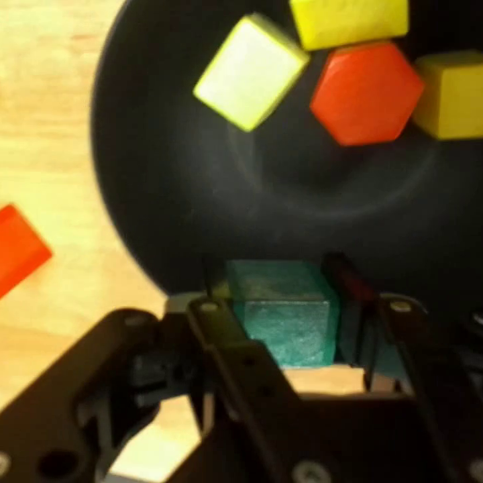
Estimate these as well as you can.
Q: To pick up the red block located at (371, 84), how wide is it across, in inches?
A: A gripper closing on the red block located at (371, 84) needs an opening of about 1.4 inches.
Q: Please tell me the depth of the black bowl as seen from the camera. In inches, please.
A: Along the camera's viewing axis, the black bowl is 7.8 inches out.
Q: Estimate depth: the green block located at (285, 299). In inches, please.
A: Looking through the camera, the green block located at (285, 299) is about 5.7 inches away.
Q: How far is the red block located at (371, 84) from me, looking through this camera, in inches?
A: The picture puts the red block located at (371, 84) at a depth of 7.0 inches.
